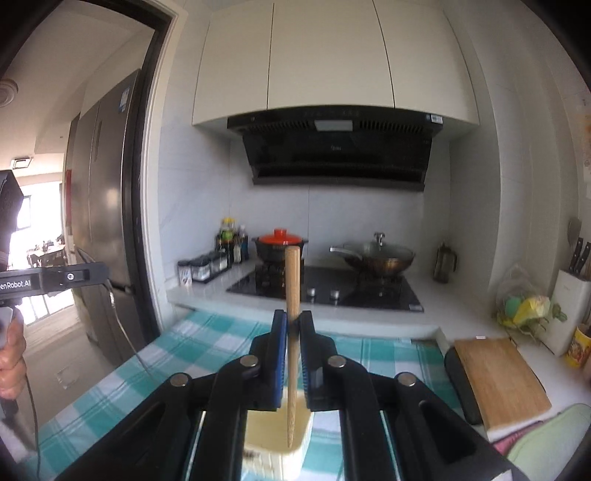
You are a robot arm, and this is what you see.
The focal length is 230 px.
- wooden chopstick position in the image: (293, 281)
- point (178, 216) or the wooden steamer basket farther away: no wooden steamer basket in this image
